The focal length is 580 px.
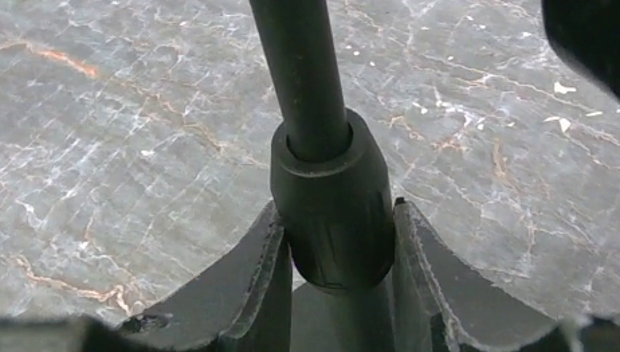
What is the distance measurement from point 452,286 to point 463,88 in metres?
0.24

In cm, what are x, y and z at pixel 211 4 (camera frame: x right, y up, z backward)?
(-6.6, 11.5, -39.1)

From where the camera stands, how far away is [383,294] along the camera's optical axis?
0.15 m

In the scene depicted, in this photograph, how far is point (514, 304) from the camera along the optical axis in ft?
0.27

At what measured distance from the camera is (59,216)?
0.31m

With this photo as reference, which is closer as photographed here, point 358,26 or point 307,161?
point 307,161

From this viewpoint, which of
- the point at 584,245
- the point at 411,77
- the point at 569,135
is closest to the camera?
the point at 584,245

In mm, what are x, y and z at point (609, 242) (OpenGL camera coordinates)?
(132, -29, -247)

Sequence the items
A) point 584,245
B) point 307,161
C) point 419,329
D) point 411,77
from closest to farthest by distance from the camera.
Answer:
point 419,329 → point 307,161 → point 584,245 → point 411,77

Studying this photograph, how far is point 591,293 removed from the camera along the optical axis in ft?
0.78

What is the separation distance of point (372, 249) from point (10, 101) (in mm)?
315

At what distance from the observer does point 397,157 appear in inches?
11.51

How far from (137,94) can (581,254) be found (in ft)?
0.84

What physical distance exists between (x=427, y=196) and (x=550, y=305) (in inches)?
2.90

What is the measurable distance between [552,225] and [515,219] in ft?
0.05

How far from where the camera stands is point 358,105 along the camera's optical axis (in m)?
0.32

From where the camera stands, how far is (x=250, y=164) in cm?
30.6

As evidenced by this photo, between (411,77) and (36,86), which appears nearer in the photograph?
(411,77)

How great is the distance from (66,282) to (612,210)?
10.06 inches

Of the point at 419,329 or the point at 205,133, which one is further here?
the point at 205,133

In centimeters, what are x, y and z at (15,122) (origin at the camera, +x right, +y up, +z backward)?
(-17.3, 3.2, -35.2)

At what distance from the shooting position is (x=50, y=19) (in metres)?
0.41

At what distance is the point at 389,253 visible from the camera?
133mm
